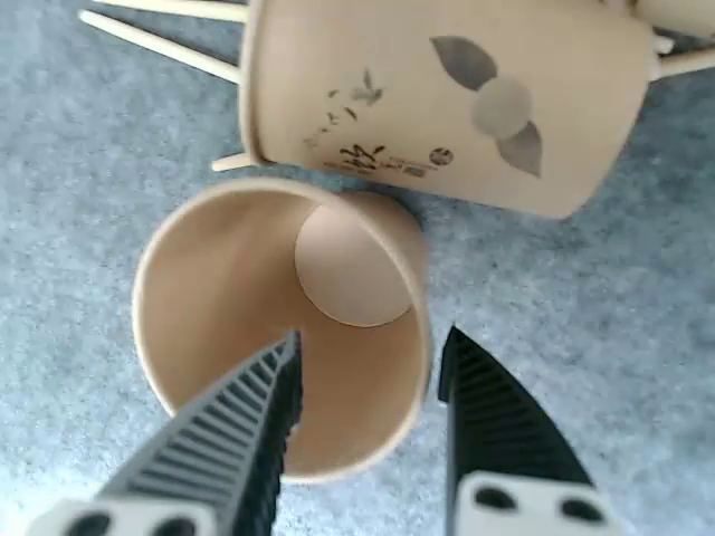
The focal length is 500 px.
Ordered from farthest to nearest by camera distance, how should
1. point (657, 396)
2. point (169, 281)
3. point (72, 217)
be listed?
1. point (72, 217)
2. point (657, 396)
3. point (169, 281)

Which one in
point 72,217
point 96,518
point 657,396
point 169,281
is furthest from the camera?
point 72,217

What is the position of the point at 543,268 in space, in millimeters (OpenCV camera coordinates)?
(67, -1, 180)

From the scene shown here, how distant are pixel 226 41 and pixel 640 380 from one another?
19.6 cm

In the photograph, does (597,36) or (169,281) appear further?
(169,281)

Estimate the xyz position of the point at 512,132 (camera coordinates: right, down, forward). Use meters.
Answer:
(0.038, -0.033, 0.122)

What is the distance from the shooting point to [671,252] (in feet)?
0.554

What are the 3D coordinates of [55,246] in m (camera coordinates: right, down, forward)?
(-0.138, -0.011, 0.233)

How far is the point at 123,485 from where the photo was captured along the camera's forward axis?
8.1cm

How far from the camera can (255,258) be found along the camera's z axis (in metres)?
0.182

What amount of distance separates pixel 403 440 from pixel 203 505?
14.6 centimetres

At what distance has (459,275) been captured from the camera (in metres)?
0.188

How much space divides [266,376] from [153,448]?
2.8cm

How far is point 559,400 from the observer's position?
19.1 cm

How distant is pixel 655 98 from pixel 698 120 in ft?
0.048

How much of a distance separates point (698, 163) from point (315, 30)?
12.7cm

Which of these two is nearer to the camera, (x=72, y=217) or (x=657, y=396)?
(x=657, y=396)

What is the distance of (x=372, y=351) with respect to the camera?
187 mm

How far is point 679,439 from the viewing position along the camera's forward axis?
0.602 ft

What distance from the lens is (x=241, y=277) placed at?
0.177 meters

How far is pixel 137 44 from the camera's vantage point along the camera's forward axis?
0.648 feet

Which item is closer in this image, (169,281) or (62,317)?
(169,281)
